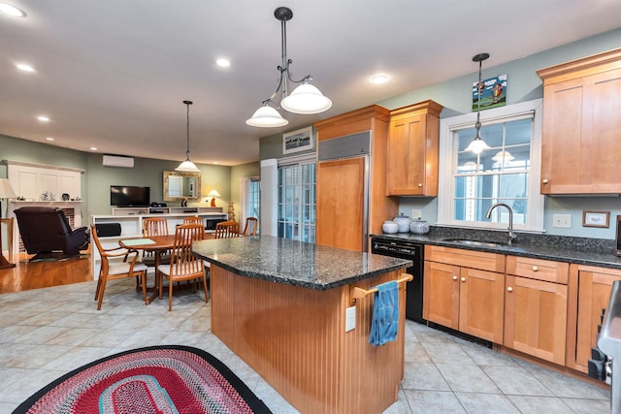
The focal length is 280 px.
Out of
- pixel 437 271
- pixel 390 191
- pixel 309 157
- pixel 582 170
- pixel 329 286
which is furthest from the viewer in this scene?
pixel 309 157

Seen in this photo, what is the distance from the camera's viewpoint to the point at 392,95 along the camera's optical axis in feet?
11.6

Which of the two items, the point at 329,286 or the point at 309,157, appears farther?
the point at 309,157

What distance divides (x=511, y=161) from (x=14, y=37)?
452 centimetres

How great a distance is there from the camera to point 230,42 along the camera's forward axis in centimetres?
234

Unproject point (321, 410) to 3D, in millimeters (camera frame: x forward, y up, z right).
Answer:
(1488, -1075, 59)

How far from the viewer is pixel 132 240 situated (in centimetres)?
369

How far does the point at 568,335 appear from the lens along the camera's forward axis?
1.96 m

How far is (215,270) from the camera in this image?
252cm

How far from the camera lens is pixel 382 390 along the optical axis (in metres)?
1.66

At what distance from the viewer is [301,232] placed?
4566mm

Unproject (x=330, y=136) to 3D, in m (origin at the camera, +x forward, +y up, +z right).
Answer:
(3.62, 0.91, 0.26)

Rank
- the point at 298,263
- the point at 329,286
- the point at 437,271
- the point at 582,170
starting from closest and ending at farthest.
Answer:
the point at 329,286, the point at 298,263, the point at 582,170, the point at 437,271

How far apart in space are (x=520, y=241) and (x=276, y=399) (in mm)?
2476

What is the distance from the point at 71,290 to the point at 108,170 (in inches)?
211

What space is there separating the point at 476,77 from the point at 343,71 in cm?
136

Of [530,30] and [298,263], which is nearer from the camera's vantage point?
[298,263]

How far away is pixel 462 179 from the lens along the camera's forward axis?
312cm

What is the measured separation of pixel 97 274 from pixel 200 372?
11.7 ft

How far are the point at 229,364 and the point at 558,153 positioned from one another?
302cm

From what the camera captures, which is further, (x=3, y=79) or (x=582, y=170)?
(x=3, y=79)

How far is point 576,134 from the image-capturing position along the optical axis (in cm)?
213

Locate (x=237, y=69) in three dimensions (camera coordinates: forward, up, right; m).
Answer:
(2.81, 1.37, -0.73)
